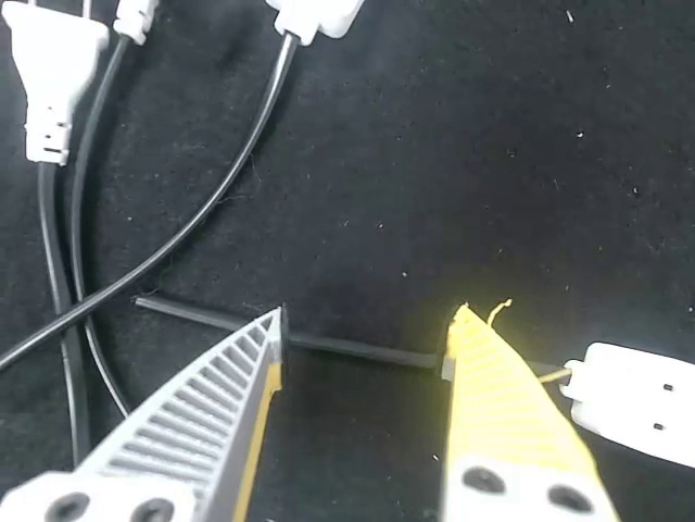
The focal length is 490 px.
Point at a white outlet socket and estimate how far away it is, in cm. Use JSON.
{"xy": [641, 397], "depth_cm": 14.7}
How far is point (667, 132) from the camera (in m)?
0.178
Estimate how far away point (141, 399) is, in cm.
14.0
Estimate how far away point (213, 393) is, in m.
0.097
